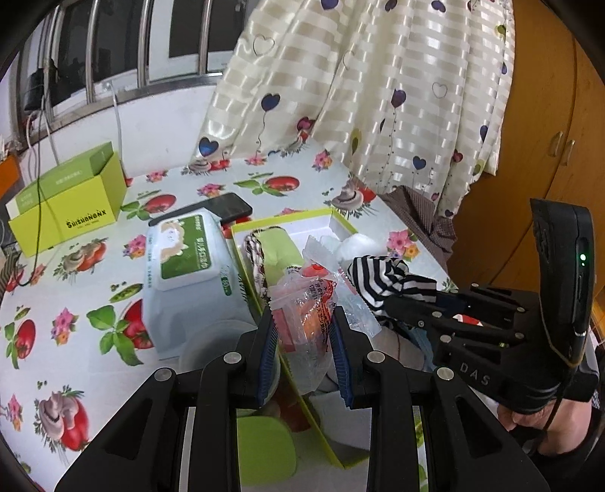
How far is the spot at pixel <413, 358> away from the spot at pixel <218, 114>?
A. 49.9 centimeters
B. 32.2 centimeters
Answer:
A. 49.9 centimeters
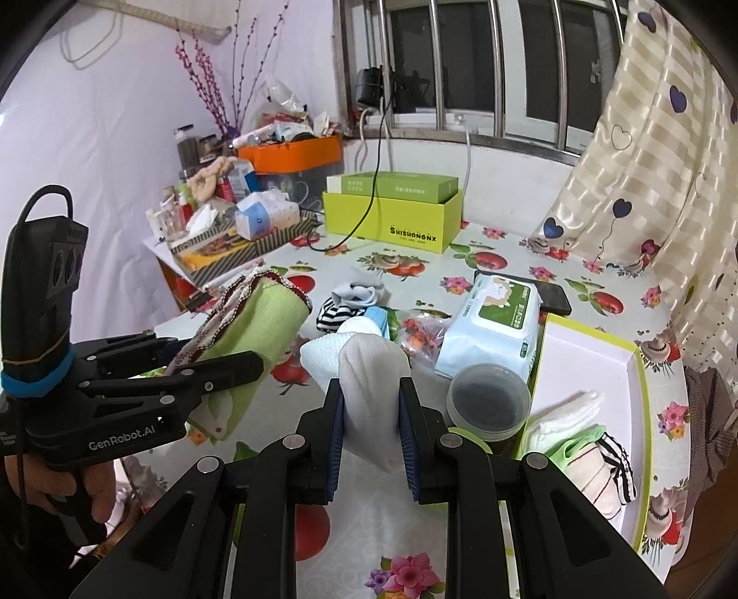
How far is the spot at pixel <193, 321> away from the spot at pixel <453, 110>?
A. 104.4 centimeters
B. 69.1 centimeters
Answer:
B. 69.1 centimeters
